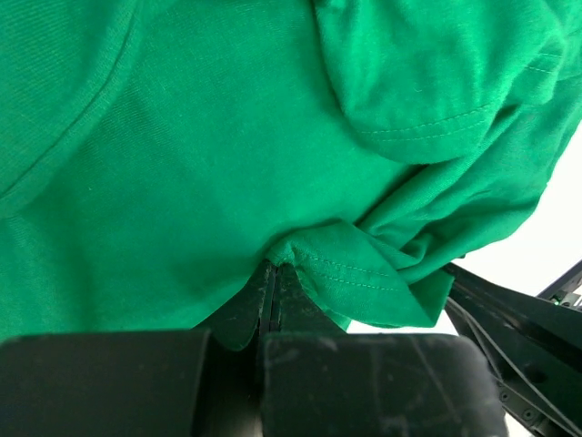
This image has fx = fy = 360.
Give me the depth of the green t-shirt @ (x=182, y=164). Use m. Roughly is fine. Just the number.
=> 0.11
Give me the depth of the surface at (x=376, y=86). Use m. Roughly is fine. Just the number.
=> 0.11
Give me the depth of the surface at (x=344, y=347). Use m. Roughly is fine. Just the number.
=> 0.03
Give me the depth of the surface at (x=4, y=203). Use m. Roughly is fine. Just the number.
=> 0.07
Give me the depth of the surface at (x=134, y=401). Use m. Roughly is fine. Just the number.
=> 0.03
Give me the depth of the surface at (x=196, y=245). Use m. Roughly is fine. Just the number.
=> 0.13
